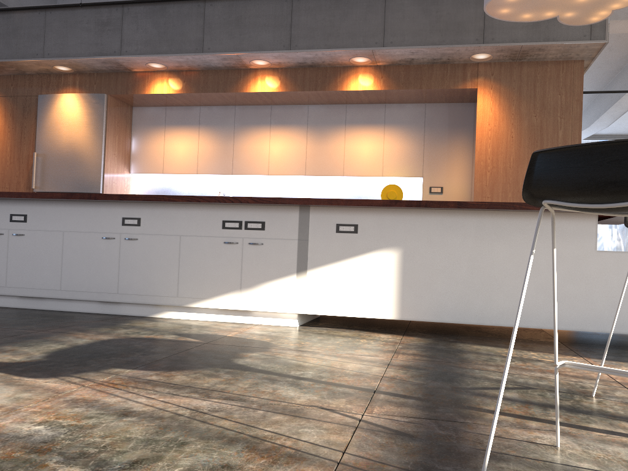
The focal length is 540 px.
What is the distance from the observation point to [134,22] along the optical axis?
20.2 ft

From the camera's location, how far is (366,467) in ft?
4.66

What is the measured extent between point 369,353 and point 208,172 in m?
4.66

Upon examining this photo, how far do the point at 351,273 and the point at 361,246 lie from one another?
21 cm

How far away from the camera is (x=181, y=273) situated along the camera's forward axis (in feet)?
13.9

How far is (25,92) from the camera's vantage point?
698 cm

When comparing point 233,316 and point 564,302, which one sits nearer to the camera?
point 564,302

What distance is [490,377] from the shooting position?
2594mm

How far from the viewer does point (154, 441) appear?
155 cm

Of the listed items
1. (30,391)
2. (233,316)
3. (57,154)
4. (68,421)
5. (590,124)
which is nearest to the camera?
(68,421)

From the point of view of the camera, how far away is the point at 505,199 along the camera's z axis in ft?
19.1

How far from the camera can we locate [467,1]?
547cm

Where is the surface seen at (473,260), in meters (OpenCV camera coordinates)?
(0.96, 0.09, 3.83)

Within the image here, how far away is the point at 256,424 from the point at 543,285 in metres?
2.63

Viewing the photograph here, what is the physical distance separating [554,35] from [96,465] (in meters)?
5.46

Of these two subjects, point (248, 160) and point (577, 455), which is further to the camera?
point (248, 160)

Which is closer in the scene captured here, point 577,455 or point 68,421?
point 577,455

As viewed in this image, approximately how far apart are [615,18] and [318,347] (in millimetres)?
5446

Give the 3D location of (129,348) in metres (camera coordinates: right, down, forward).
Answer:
(-1.13, 0.55, 2.97)

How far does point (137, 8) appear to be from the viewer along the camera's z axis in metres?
6.16

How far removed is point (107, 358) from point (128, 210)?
6.39 ft

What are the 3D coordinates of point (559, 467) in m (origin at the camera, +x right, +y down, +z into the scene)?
(0.60, 0.60, 1.48)

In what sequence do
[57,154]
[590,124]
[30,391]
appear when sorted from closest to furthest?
[30,391] → [57,154] → [590,124]
